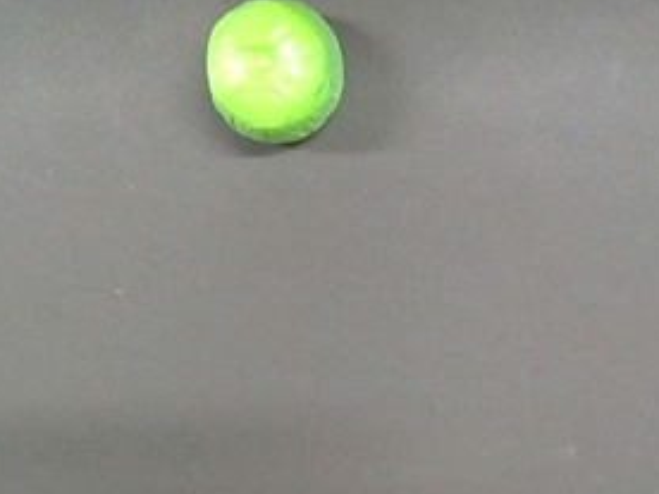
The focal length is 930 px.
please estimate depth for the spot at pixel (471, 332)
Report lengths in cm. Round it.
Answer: 56 centimeters
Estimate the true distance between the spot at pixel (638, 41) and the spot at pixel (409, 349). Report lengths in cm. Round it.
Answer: 22 centimeters
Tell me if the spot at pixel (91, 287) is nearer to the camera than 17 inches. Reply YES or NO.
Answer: NO
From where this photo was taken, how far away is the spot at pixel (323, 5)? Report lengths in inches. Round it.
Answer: 22 inches
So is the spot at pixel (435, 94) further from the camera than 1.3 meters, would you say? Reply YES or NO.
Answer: NO
